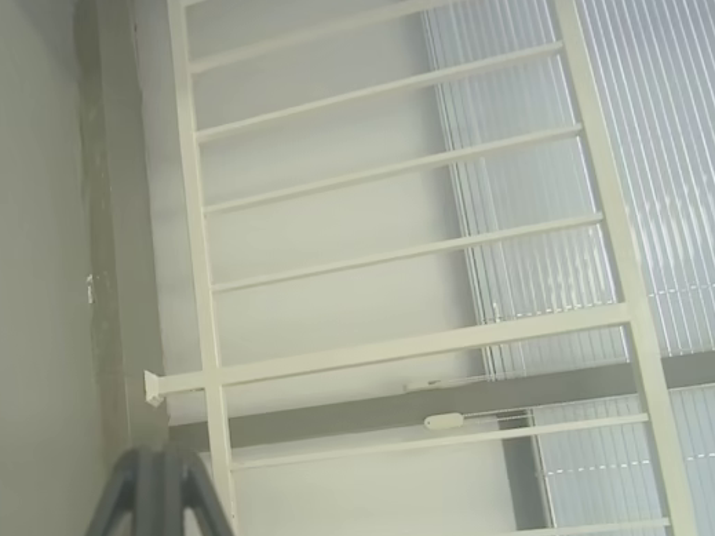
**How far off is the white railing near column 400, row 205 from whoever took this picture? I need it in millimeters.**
Around 1401 millimeters.

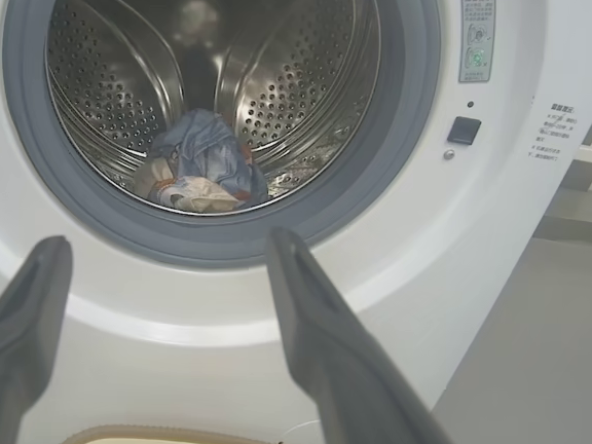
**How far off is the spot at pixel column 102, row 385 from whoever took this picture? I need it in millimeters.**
Around 475 millimeters.

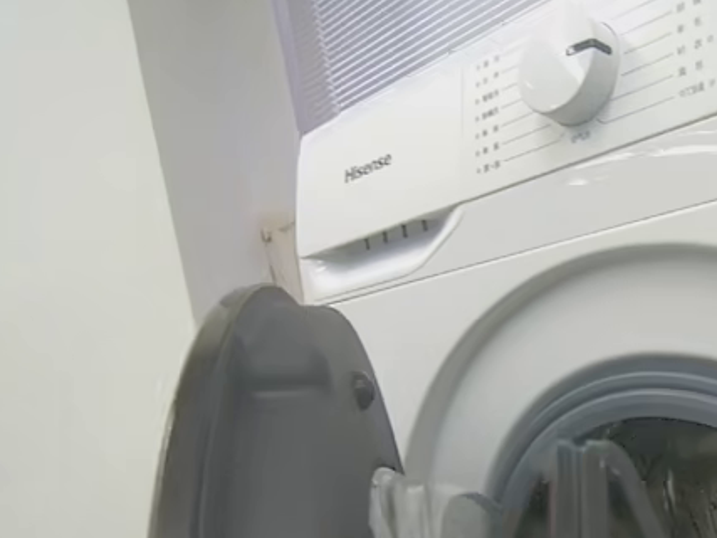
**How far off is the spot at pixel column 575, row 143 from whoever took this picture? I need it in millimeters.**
Around 424 millimeters.

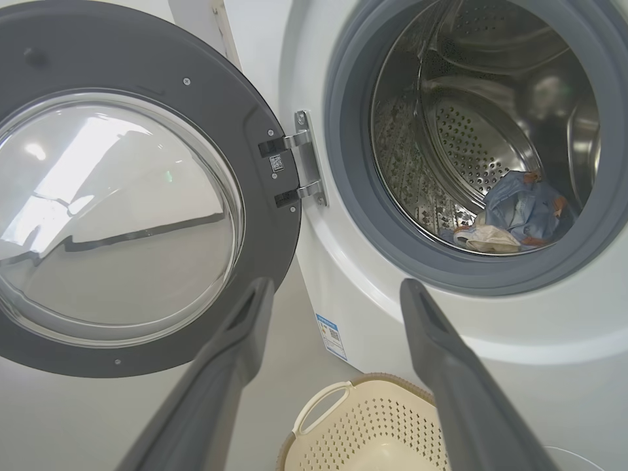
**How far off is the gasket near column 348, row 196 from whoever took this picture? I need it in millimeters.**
Around 460 millimeters.

